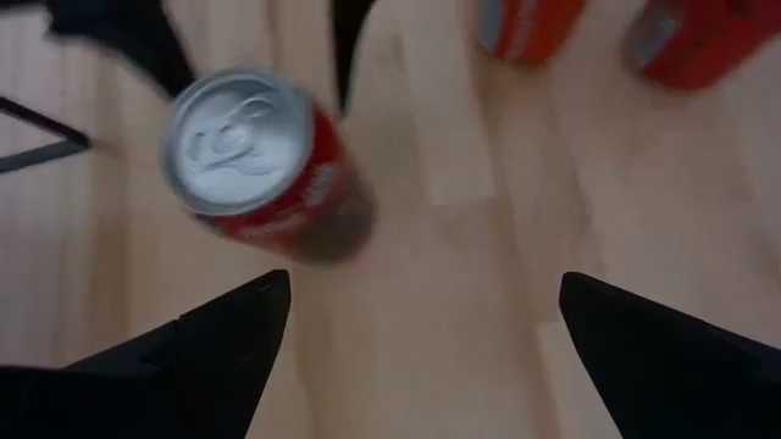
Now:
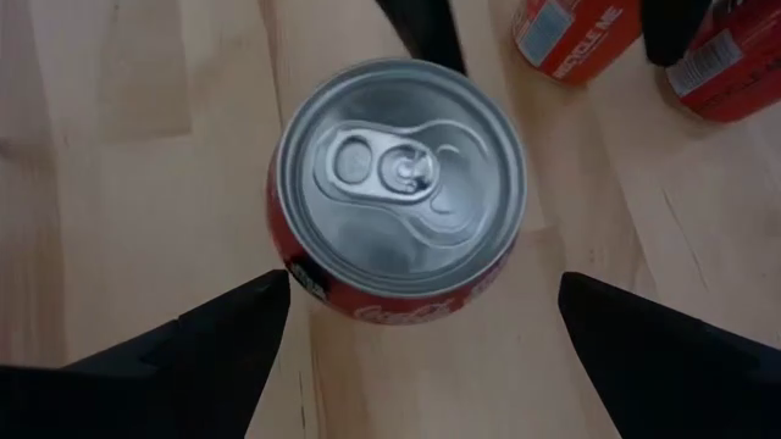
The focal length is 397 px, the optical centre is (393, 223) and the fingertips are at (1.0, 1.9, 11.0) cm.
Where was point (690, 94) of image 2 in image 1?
[646, 66]
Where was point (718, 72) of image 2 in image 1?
[661, 42]
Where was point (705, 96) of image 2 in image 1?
[662, 67]
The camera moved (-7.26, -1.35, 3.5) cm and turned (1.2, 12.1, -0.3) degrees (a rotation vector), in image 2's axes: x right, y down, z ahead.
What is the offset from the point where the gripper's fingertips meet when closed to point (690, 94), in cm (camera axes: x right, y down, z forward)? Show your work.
Same point in image 1: (646, 66)
Lens distortion: small
With the camera's turn undone = (646, 66) rotated by (-1.2, -12.1, 0.3) degrees = (540, 92)
Disparity in x = 540 - 690 = -150 px
Pixels from centre = 540 - 393 = 147 px
Depth = (focal length * move right - pixels from centre * move ahead) / disparity = (397 * (-7.26) - 147 * 3.5) / (-150) = (-2882.22 - 514.5) / (-150) = -3396.72 / (-150) = 22.6 cm
Right of the camera ~ 17.2 cm
Down from the camera ~ -7.5 cm
Offset = (right, down, depth) - fingertips = (17.2, -7.5, 22.6) - (1.0, 1.9, 11.0) = (16.2, -9.4, 11.6) cm
Between the fingers? no
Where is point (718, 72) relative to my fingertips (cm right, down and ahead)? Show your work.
Same point in image 1: (661, 42)
Lens distortion: small
With the camera's turn undone = (661, 42) rotated by (-1.2, -12.1, 0.3) degrees = (552, 72)
Disparity in x = 552 - 718 = -166 px
Pixels from centre = 552 - 393 = 159 px
Depth = (focal length * move right - pixels from centre * move ahead) / disparity = (397 * (-7.26) - 159 * 3.5) / (-166) = (-2882.22 - 556.5) / (-166) = -3438.72 / (-166) = 20.7 cm
Right of the camera ~ 17.2 cm
Down from the camera ~ -8.0 cm
Offset = (right, down, depth) - fingertips = (17.2, -8.0, 20.7) - (1.0, 1.9, 11.0) = (16.2, -9.9, 9.7) cm
Between the fingers? no
